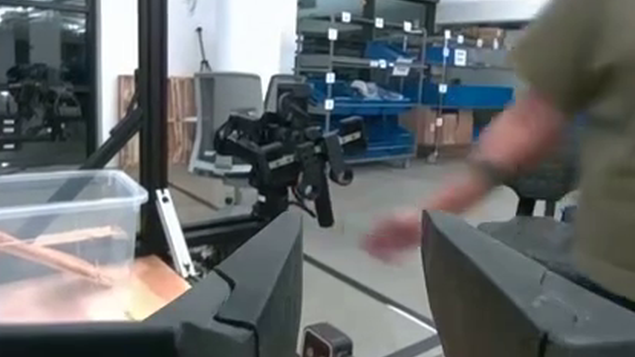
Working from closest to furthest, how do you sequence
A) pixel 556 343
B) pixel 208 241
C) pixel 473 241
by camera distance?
pixel 556 343 → pixel 473 241 → pixel 208 241

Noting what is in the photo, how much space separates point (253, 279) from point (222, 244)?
85.8 cm

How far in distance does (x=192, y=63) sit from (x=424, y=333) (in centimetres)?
370.9

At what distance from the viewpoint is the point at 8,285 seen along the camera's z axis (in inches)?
21.59

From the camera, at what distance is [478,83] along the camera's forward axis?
5.801 m

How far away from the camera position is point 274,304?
0.230 ft

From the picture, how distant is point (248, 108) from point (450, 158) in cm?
337.0

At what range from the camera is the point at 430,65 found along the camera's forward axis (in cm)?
580.1

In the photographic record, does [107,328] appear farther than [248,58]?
No

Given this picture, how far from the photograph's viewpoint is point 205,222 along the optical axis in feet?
3.067

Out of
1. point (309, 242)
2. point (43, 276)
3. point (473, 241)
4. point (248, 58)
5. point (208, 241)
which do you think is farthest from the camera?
point (248, 58)

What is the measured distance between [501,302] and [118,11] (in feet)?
17.908

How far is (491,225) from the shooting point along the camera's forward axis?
1.485 metres

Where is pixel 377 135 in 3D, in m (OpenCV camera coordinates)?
(0.678, -0.493, 5.605)

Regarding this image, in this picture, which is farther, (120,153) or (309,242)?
(309,242)

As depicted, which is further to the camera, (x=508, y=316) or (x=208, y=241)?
(x=208, y=241)

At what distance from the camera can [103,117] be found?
16.580ft

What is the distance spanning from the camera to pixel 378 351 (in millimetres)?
2191

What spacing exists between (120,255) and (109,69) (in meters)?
4.848

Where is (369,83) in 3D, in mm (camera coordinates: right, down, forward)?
(587, -1073, 5527)

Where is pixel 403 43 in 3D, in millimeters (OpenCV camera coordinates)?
(1012, -1592, 5749)

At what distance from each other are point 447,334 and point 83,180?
28.66 inches

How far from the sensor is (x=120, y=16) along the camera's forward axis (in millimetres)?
4868
